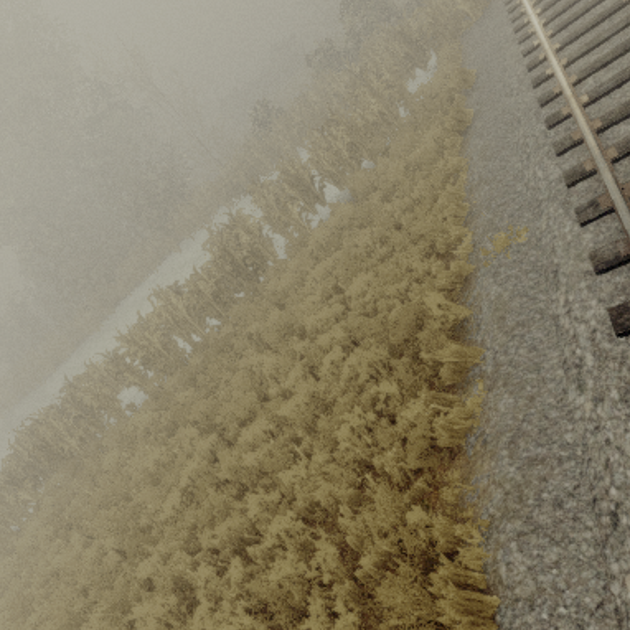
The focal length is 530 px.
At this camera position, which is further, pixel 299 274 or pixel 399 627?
pixel 299 274

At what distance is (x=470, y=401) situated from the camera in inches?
252

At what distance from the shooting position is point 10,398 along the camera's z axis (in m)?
33.8

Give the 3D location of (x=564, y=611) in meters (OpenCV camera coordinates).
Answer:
(1.87, 2.26, 4.13)

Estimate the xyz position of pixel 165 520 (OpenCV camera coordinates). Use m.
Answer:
(-2.77, 3.78, 9.32)

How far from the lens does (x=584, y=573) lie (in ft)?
13.9

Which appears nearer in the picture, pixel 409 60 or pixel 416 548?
pixel 416 548

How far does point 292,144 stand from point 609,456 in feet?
79.7

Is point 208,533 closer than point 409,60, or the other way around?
point 208,533

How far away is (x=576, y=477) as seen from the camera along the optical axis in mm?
4847

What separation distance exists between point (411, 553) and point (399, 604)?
0.59 m

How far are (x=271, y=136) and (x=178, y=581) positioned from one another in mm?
23319

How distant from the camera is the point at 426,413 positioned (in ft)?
22.7

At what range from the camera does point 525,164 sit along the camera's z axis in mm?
9292

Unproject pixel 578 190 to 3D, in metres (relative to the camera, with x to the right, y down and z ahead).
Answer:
(3.49, -1.66, 7.59)

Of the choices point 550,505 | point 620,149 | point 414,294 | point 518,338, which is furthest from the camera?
point 414,294

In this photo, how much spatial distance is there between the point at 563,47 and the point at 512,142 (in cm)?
271

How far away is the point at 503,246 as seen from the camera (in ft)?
26.4

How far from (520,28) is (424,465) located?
12.1m

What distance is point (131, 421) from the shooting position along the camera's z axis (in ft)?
44.0

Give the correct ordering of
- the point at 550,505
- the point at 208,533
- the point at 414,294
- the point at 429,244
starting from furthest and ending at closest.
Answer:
the point at 429,244 > the point at 414,294 > the point at 208,533 > the point at 550,505

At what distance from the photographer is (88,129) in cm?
3262

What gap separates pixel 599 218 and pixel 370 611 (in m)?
5.37
